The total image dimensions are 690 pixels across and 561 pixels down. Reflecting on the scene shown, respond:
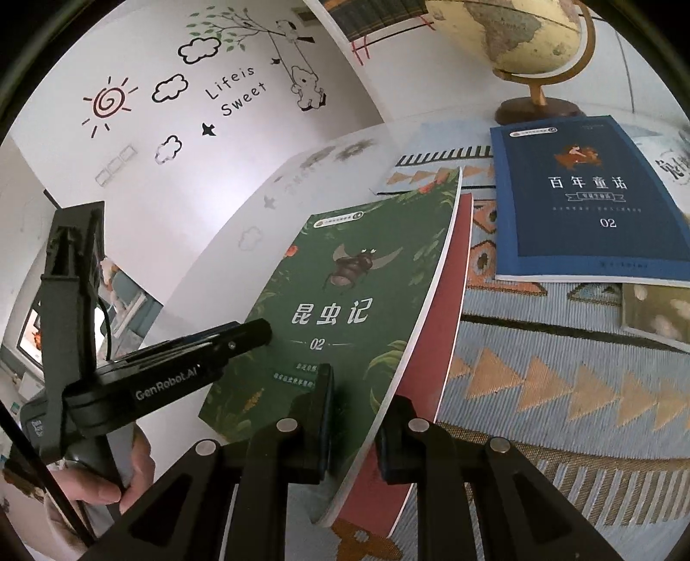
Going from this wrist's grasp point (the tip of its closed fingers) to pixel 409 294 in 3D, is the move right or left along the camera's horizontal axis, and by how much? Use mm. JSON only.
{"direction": "right", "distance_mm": 31}

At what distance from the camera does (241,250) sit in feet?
1.21

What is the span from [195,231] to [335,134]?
4.470 ft

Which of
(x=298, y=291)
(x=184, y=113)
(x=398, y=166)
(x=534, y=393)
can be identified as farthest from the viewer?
(x=184, y=113)

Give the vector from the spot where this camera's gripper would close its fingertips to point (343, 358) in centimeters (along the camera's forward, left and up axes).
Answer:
(1.0, 0.4, 0.9)

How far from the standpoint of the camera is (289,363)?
161 mm

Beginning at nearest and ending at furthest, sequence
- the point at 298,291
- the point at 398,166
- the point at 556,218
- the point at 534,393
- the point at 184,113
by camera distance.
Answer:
the point at 534,393 < the point at 556,218 < the point at 298,291 < the point at 398,166 < the point at 184,113

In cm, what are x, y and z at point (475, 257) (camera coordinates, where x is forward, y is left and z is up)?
(15.5, -8.1, 3.1)

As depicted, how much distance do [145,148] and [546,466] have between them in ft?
5.26

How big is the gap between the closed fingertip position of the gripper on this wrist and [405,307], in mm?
46

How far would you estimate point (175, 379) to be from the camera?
3.81 inches

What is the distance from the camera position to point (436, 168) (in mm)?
240

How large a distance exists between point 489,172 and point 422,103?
305 mm

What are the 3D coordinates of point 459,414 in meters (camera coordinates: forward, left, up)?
(0.108, -0.051, -0.050)

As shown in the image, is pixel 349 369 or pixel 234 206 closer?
pixel 349 369

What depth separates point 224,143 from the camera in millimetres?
1194

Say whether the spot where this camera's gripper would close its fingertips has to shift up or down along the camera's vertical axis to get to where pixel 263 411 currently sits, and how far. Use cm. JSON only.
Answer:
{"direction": "down", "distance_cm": 2.7}

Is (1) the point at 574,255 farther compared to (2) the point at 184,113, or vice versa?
(2) the point at 184,113

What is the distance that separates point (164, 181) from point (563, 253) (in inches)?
59.27

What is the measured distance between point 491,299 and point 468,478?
10.0 centimetres

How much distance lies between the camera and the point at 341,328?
15.4 cm

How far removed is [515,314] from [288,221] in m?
0.30

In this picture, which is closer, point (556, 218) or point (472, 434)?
point (472, 434)

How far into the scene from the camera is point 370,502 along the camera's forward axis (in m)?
0.10

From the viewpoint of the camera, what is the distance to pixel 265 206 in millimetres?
440

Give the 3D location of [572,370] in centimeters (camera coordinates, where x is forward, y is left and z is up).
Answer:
(8.9, -10.4, -3.0)

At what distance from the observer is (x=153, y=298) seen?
1.14 m
